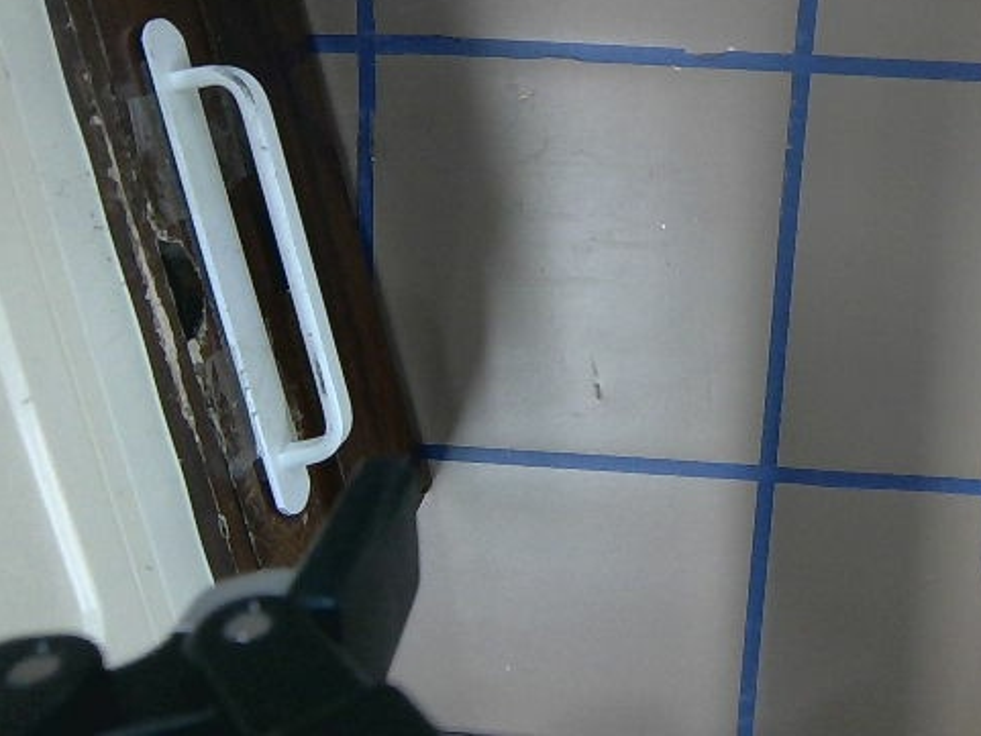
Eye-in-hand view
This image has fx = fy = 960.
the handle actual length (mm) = 164
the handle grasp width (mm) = 38
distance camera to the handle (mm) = 362
